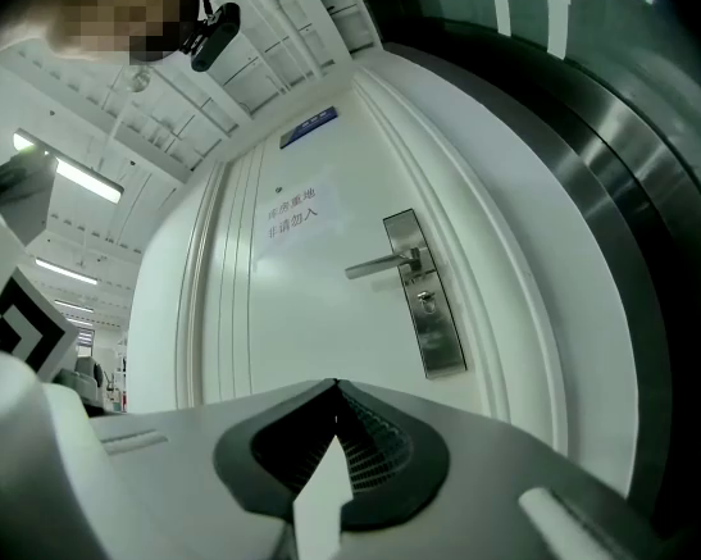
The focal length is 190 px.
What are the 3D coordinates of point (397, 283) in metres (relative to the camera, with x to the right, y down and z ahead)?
(0.095, 0.007, 0.379)

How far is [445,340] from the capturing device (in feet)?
1.002

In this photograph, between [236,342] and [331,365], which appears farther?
[236,342]

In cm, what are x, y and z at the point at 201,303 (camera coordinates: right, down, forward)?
(-59.4, 9.0, 65.3)

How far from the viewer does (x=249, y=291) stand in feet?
1.818

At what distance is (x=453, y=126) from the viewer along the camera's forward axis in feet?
1.284

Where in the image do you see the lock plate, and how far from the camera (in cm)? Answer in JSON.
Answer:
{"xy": [427, 297], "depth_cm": 33.6}

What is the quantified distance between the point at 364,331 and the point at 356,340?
24 millimetres

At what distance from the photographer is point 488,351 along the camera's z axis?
253 millimetres

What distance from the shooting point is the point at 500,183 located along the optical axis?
0.309 meters

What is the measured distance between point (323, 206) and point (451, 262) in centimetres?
37.1

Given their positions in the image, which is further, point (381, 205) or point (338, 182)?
point (338, 182)

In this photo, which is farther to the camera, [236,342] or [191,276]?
[191,276]

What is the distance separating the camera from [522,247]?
265 mm

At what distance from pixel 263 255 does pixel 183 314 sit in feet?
1.480

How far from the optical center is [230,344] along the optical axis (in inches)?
20.88

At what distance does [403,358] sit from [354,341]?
4.02 inches

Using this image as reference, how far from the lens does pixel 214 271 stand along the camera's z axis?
0.685 m
